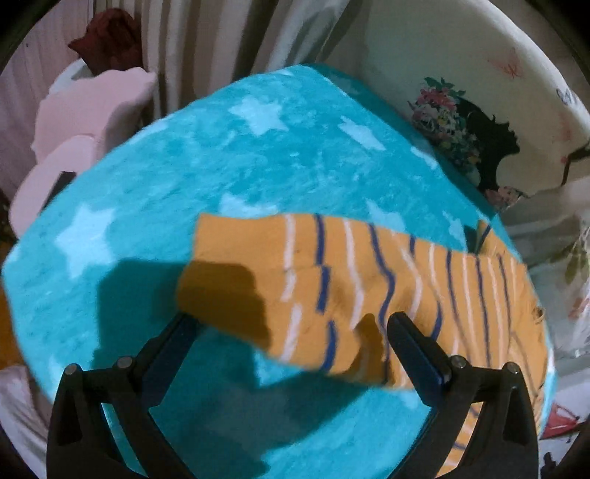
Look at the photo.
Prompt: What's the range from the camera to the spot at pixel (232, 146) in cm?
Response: 15.6 centimeters.

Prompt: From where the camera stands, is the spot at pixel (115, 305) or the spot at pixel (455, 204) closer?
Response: The spot at pixel (115, 305).

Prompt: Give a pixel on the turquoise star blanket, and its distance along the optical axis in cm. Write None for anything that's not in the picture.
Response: (184, 177), 13.7 centimeters

